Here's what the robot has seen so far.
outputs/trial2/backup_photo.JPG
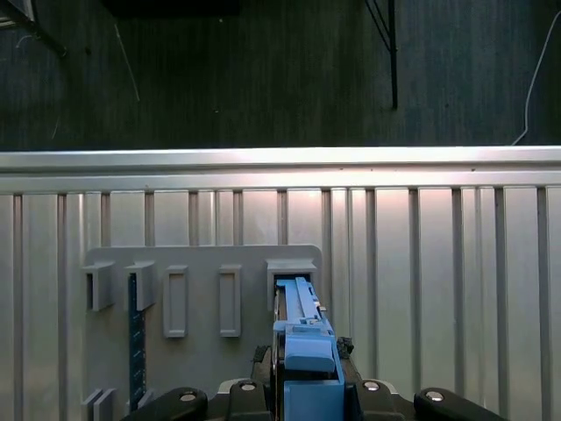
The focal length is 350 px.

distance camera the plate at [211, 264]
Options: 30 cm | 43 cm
30 cm
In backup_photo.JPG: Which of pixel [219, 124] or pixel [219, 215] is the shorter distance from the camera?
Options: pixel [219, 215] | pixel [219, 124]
pixel [219, 215]
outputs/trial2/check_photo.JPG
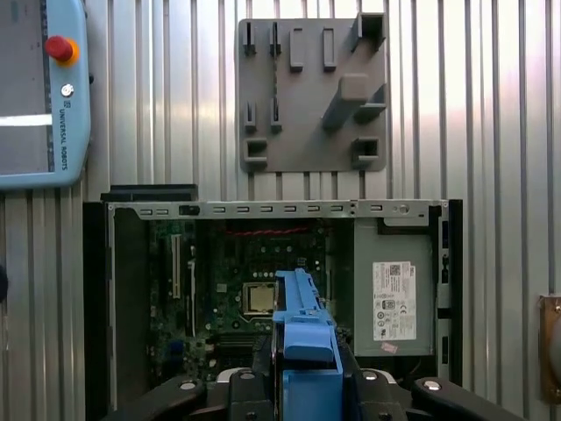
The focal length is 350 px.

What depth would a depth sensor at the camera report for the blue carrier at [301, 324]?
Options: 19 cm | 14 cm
14 cm
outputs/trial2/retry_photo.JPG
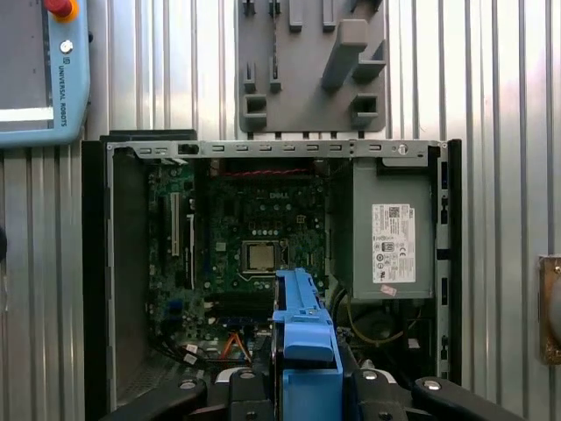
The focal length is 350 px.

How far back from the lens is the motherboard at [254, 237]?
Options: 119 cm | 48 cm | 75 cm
48 cm
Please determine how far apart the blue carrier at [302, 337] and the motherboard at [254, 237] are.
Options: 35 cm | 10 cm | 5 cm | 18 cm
35 cm
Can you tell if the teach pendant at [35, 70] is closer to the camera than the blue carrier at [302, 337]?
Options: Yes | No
No
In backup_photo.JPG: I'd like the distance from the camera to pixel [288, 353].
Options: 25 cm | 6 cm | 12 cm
12 cm
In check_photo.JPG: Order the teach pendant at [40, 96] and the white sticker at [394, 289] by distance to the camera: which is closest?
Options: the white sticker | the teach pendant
the white sticker
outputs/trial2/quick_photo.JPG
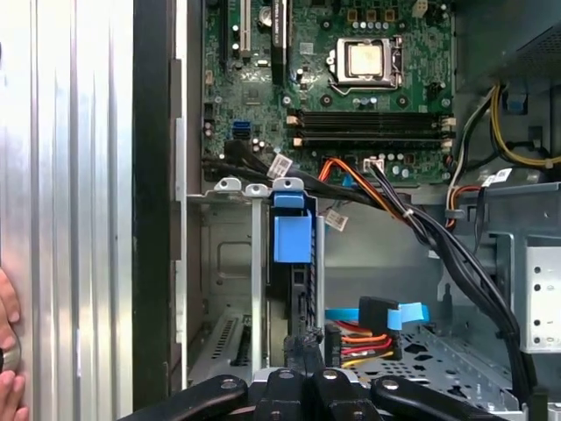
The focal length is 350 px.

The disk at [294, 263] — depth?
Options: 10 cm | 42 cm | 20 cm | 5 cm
20 cm
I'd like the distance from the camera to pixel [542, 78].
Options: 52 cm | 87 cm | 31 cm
31 cm
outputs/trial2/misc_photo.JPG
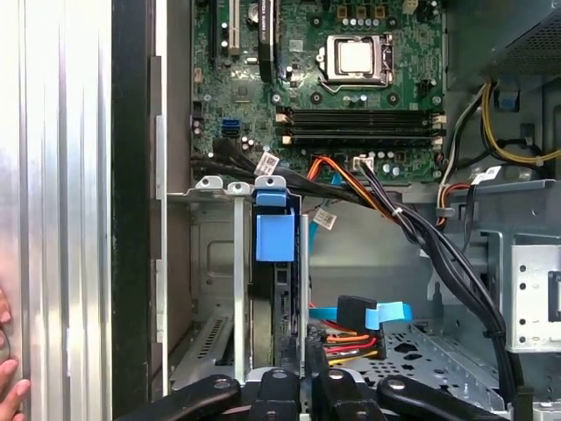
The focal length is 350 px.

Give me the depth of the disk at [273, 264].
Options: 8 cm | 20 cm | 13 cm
20 cm
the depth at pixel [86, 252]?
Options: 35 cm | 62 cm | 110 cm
35 cm
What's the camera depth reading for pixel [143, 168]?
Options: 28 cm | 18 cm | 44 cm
18 cm
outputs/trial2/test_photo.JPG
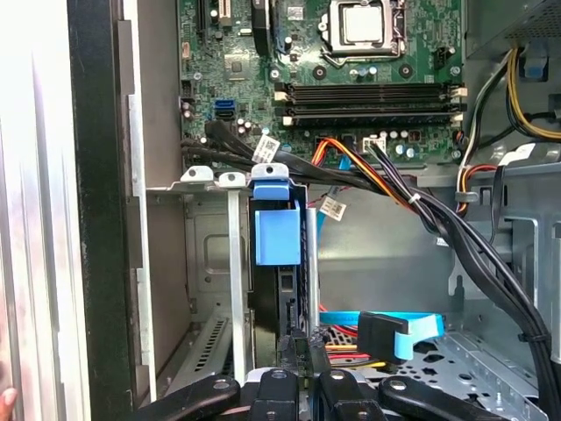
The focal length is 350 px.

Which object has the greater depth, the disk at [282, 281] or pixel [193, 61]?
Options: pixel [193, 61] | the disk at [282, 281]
pixel [193, 61]
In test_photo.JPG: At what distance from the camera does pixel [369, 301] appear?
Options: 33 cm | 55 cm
33 cm
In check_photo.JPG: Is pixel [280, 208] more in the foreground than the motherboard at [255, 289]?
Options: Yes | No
Yes
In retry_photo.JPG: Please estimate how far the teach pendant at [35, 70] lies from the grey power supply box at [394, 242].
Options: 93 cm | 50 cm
50 cm
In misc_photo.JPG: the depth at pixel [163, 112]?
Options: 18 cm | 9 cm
18 cm
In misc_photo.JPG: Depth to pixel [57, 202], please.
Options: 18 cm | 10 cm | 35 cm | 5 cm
35 cm
